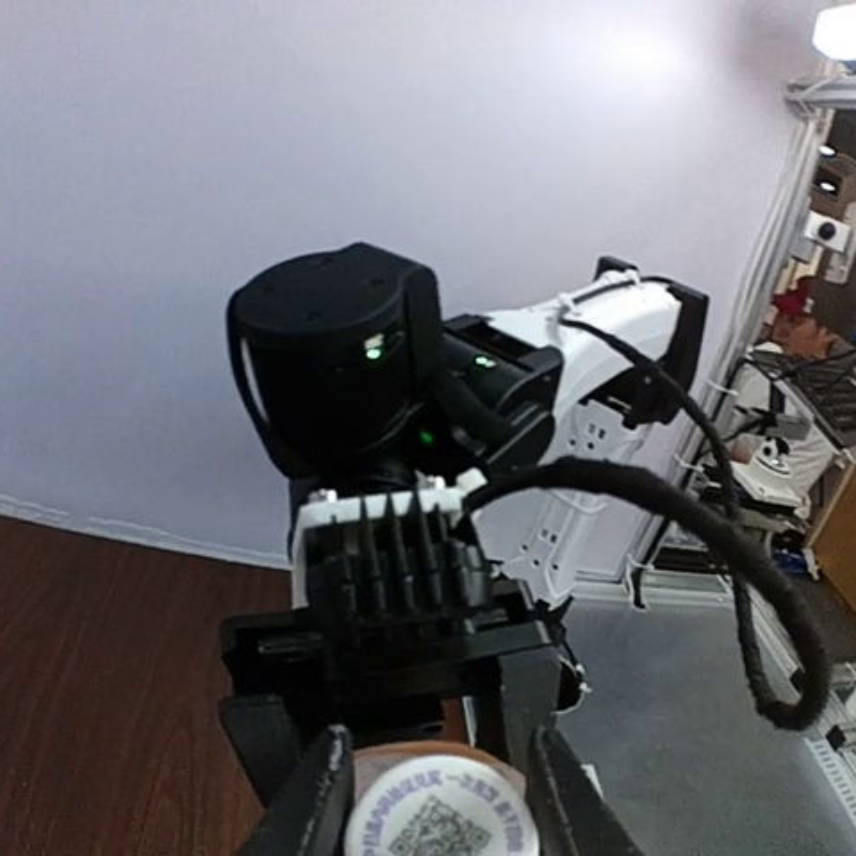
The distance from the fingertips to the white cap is 1.3 cm.
